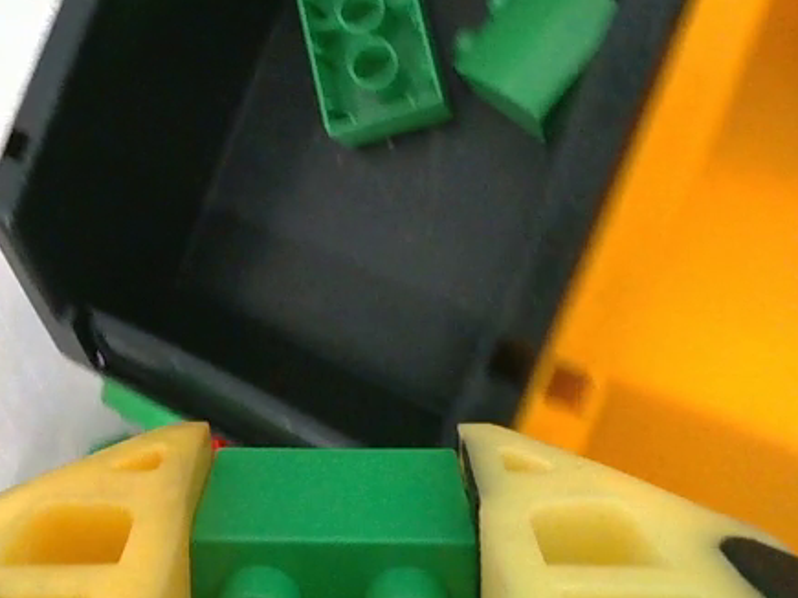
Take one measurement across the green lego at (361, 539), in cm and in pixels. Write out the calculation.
Real size ≈ 2.6 cm
Opposite edges: (191, 539), (476, 539)
Size in pixels = 476 - 191 = 285 px
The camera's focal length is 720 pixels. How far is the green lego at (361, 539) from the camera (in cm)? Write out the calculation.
Depth = focal length · real size / size in pixels = 720 · 2.6 / 285 = 6.6 cm
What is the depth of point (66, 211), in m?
0.172
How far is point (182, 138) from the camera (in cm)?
20.4
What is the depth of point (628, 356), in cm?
18.0
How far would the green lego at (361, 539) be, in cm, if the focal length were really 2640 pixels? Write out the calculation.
Depth = focal length · real size / size in pixels = 2640 · 2.6 / 285 = 24.1 cm
